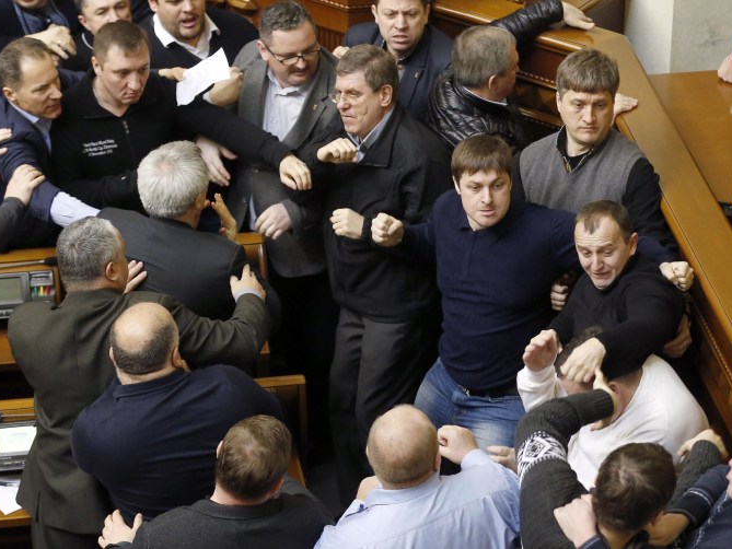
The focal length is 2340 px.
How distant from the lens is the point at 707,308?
20.2 ft

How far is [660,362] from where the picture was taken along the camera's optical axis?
576 centimetres

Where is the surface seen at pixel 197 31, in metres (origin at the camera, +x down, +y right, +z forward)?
(-0.89, -0.62, 8.59)

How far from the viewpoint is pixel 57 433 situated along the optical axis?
20.6 feet

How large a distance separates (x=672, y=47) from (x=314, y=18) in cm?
221

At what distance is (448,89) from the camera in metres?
7.64

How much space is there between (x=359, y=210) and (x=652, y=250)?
4.72 ft

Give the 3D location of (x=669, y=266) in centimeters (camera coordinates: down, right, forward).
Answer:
(-2, 81, 624)

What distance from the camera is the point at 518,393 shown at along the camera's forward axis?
693 cm

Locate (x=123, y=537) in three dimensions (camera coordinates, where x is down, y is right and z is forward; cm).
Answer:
(66, -61, 582)

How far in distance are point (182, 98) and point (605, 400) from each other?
3.16m

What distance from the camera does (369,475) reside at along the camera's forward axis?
8.07 metres

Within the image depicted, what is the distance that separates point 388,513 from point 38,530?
1.70 meters

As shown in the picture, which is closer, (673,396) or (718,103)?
(673,396)

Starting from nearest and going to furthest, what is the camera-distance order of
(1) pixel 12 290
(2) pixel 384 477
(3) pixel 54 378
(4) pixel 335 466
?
(2) pixel 384 477, (3) pixel 54 378, (1) pixel 12 290, (4) pixel 335 466

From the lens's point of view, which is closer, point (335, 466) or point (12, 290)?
point (12, 290)

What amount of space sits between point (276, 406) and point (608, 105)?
1.40 m

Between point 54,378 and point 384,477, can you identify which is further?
point 54,378

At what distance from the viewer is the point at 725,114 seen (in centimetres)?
833

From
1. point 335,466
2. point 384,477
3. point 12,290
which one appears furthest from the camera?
point 335,466

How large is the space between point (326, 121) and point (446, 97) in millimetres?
596

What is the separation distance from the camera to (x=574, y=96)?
263 inches

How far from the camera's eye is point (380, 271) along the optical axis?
7.54 meters
